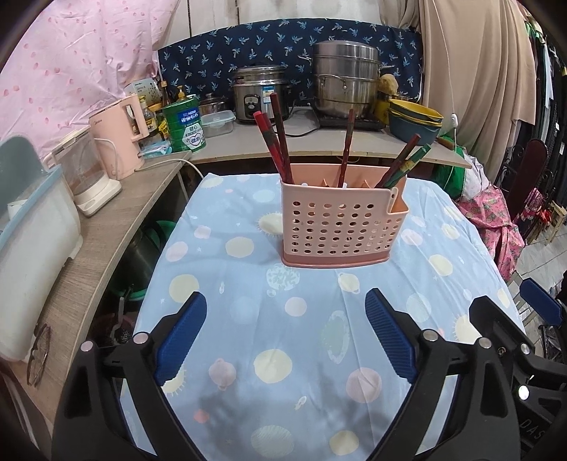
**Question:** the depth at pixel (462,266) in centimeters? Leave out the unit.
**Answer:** 31.3

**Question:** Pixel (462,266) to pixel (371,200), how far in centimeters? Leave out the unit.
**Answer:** 26.7

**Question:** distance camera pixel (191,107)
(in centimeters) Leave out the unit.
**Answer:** 58.0

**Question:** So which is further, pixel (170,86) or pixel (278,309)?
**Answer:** pixel (170,86)

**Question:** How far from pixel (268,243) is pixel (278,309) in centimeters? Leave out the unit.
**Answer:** 12.4

